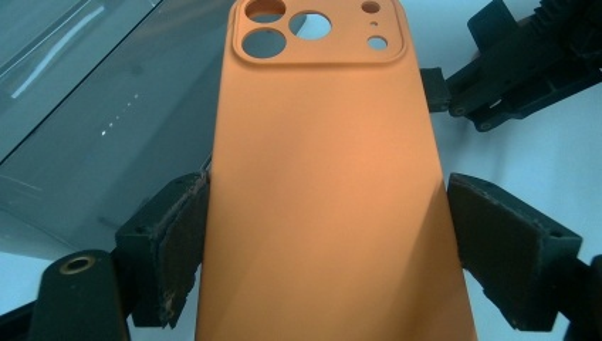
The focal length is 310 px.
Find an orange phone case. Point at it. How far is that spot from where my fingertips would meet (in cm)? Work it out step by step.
Where the fingertips would meet: at (327, 191), depth ≈ 11.4 cm
Orange phone case: at (331, 266), depth ≈ 7.8 cm
Forward = object depth − fingertip depth = 7.8 − 11.4 = -3.6 cm
Right of the fingertips ≈ -0.2 cm
Down from the fingertips ≈ 1.7 cm
Total distance = √(forward² + right² + down²) = √((-3.6)² + (-0.2)² + 1.7²) = 4.0 cm
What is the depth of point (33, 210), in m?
0.17
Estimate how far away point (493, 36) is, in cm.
14.1
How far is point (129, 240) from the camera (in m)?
0.06
